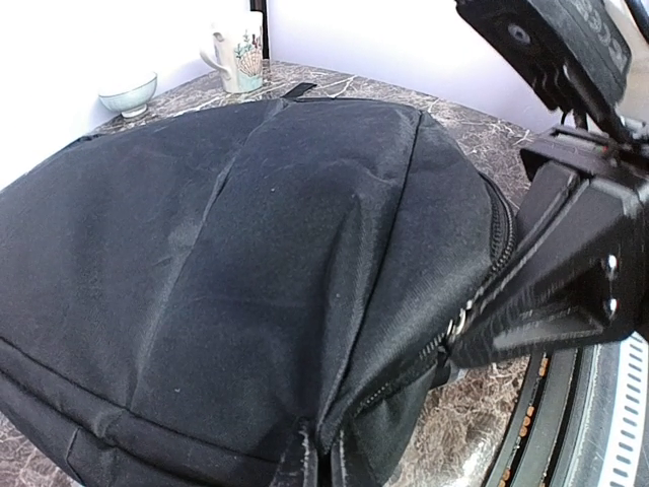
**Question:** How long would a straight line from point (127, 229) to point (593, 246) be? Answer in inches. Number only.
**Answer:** 8.1

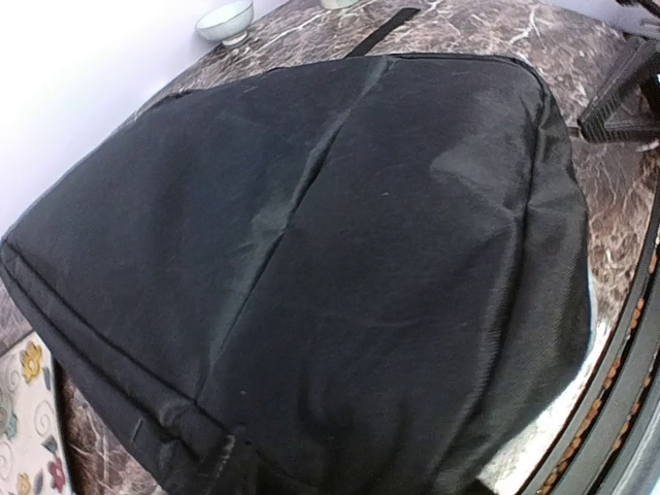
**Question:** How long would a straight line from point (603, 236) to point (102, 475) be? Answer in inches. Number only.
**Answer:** 18.2

